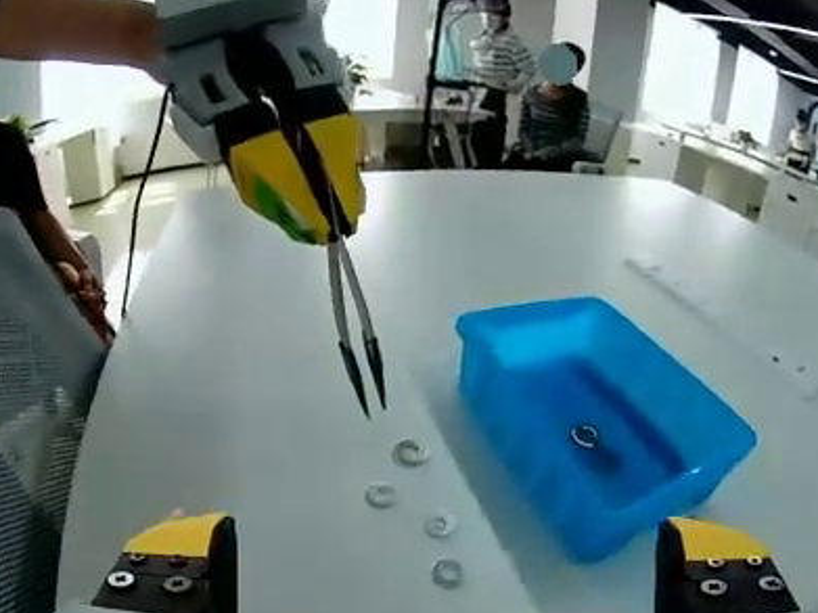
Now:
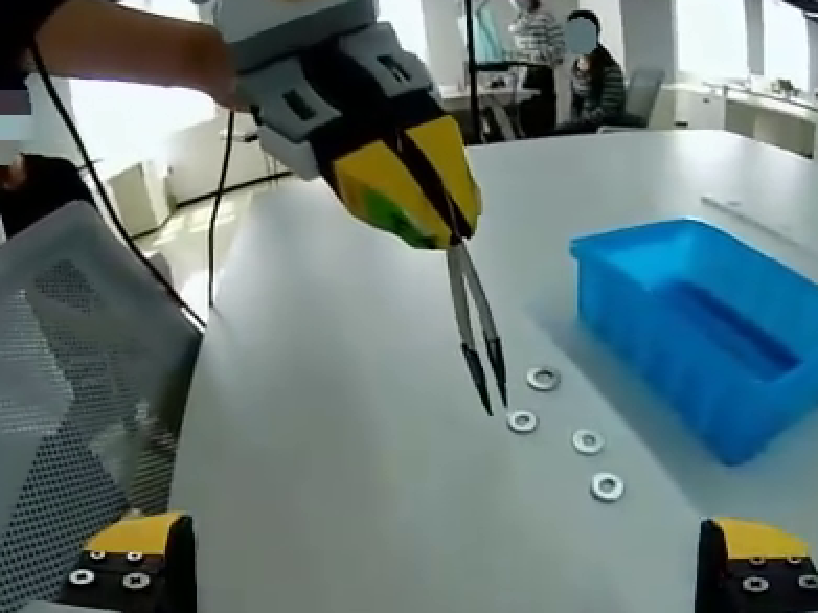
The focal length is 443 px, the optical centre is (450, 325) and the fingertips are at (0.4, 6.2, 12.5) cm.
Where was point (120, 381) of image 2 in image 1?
[31, 393]
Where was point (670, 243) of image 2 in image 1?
[567, 322]
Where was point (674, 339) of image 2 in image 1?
[540, 438]
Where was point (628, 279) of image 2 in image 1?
[506, 368]
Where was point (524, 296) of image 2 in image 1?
[412, 358]
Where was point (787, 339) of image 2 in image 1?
[676, 439]
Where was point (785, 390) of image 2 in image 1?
[640, 511]
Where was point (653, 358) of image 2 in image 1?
[519, 450]
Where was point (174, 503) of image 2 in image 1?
[70, 519]
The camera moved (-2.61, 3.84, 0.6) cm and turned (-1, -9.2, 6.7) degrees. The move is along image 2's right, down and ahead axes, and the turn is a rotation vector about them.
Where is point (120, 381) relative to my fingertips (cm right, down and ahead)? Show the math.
In image 1: (31, 393)
Lens distortion: too large to triangulate
Depth by eye ≈ 22.6 cm
Right of the camera ≈ -21.3 cm
Down from the camera ≈ 3.6 cm
Offset = (right, down, depth) - fingertips = (-21.3, 3.6, 22.6) - (0.4, 6.2, 12.5) = (-21.7, -2.6, 10.1) cm
Would the fingertips close on that exact spot? no
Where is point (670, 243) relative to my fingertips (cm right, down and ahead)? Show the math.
In image 1: (567, 322)
Lens distortion: too large to triangulate
Depth by eye ≈ 29.4 cm
Right of the camera ≈ 16.2 cm
Down from the camera ≈ -6.0 cm
Offset = (right, down, depth) - fingertips = (16.2, -6.0, 29.4) - (0.4, 6.2, 12.5) = (15.8, -12.2, 16.9) cm
Would the fingertips close on that exact spot? no
